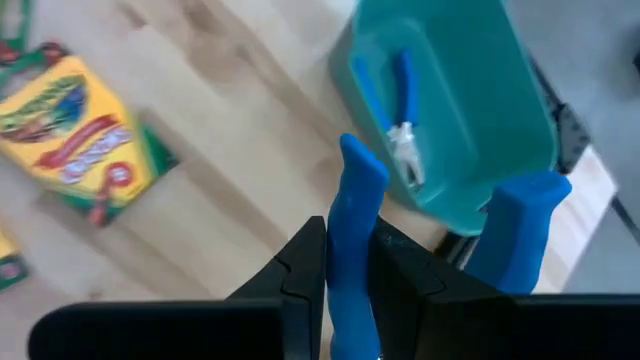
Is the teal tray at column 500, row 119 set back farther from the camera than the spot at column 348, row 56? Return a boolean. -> True
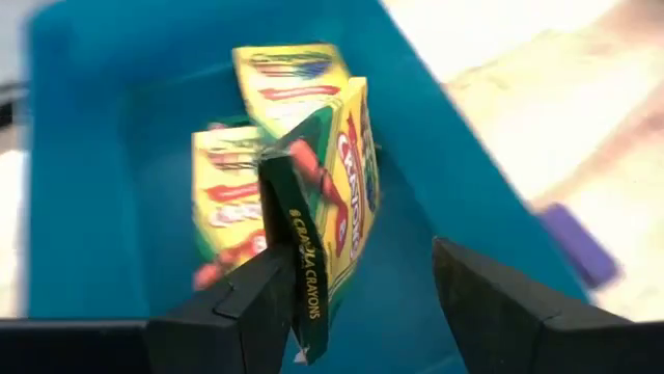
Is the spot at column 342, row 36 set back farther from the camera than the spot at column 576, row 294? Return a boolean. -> True
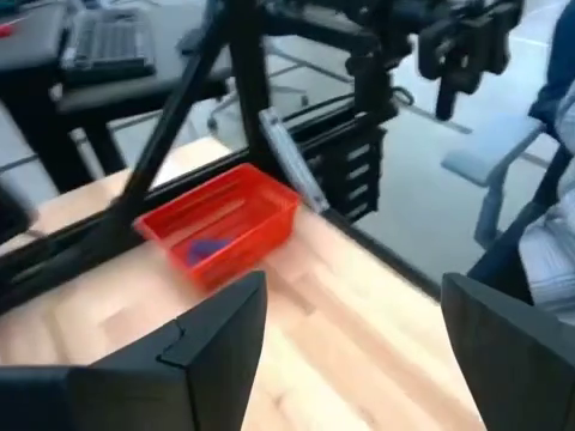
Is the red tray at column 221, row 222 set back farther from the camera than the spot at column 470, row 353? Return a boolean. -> True
